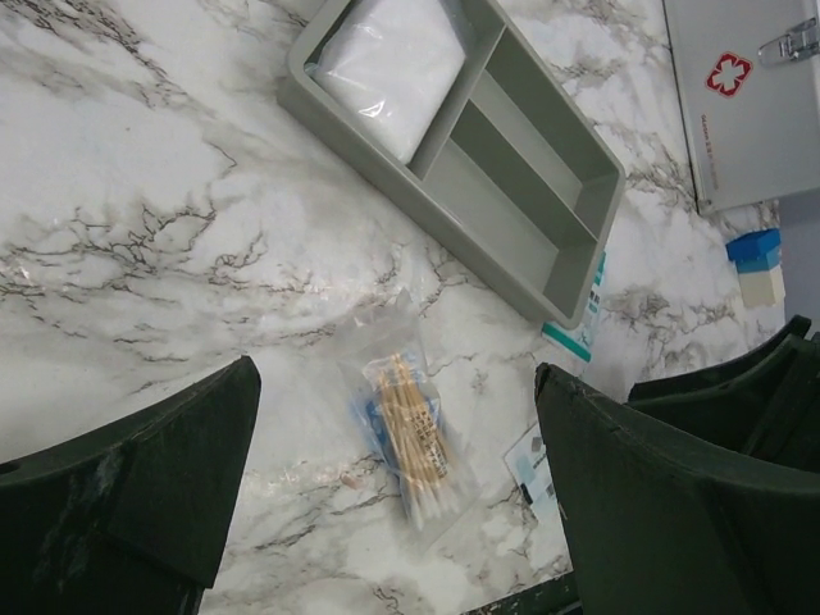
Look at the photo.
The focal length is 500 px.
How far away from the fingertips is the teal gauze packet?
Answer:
Approximately 27 cm.
